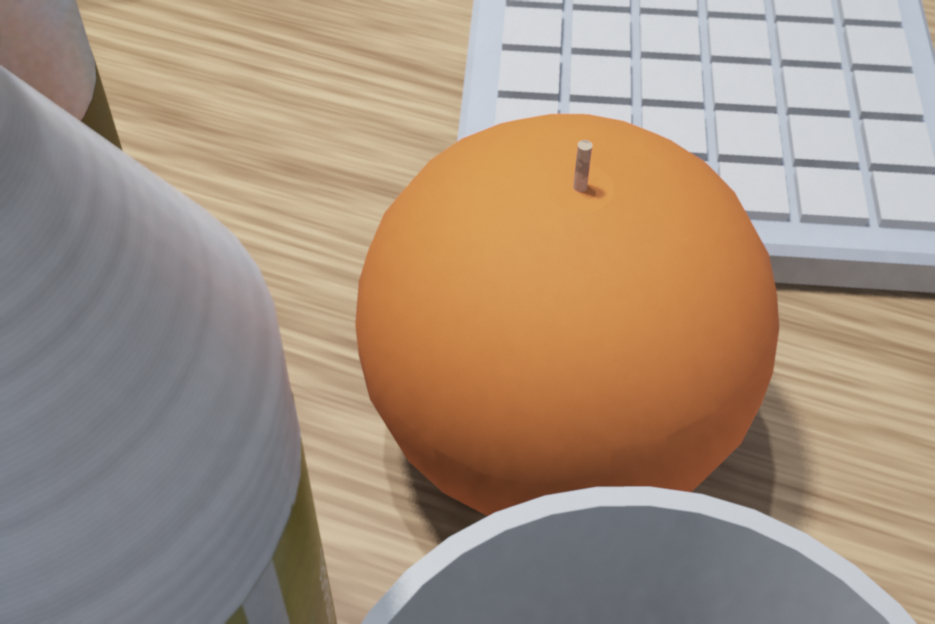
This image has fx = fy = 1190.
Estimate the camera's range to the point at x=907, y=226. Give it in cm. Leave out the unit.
28.7
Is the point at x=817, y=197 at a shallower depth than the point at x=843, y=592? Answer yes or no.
no
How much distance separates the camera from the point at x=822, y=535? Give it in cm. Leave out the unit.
25.3
